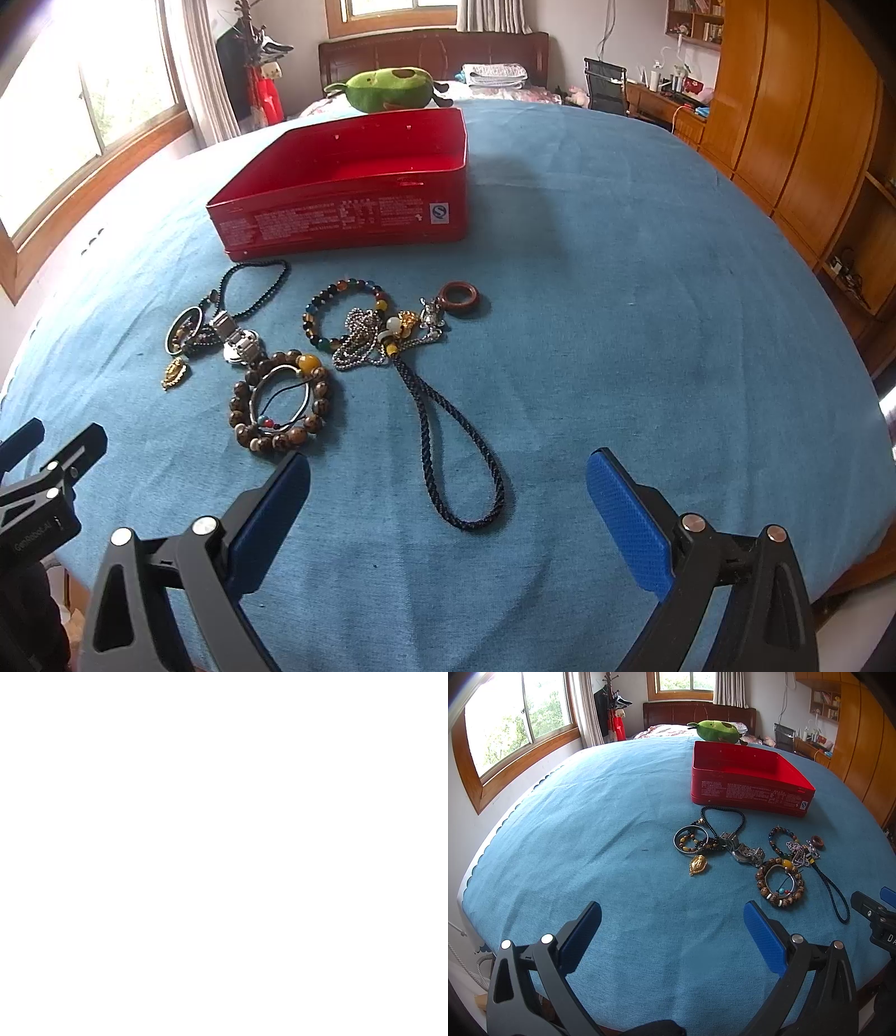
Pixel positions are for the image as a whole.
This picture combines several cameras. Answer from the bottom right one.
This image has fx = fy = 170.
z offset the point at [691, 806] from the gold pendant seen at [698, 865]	8 centimeters
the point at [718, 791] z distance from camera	28 centimeters
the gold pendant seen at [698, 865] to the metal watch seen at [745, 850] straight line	7 centimeters
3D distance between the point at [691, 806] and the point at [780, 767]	32 centimeters
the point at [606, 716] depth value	165 centimeters
